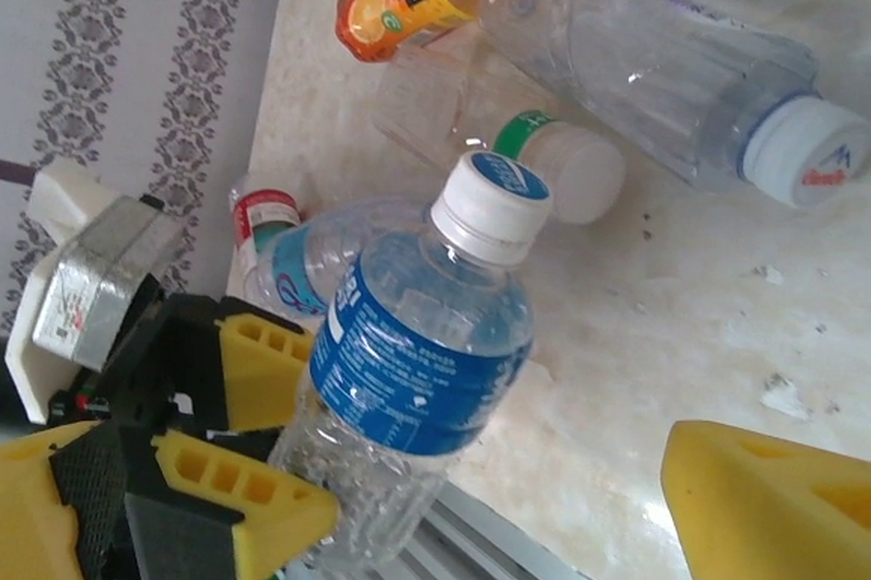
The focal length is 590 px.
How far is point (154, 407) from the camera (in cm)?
23.3
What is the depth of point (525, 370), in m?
0.305
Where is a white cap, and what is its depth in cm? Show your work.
Pixel: (491, 209)
Opposite edges: (447, 182), (537, 234)
Size in the image = sqrt((537 - 447)**2 + (234 - 182)**2) = 104 px
Physical size ~ 2.9 cm
Distance from the camera = focal length * physical size / size in the image = 590 * 2.9 / 104 = 16.5 cm
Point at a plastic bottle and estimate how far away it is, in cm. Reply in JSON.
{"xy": [424, 337], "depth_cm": 16.6}
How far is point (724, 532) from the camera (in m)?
0.078
